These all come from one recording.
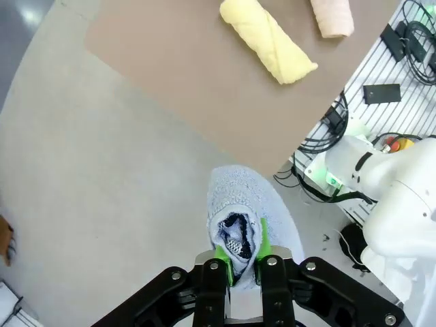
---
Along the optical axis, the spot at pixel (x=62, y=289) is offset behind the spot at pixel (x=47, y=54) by 0.52 metres.
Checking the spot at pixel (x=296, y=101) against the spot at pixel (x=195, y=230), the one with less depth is the spot at pixel (x=296, y=101).
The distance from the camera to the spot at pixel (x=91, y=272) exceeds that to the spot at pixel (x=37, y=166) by 0.28 metres.
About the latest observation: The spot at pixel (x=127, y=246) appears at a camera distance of 1.70 metres.
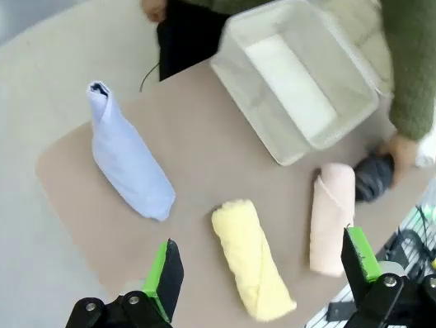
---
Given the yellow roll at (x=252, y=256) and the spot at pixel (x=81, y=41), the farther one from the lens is the spot at pixel (x=81, y=41).
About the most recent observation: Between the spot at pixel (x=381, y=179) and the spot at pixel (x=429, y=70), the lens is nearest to the spot at pixel (x=429, y=70).
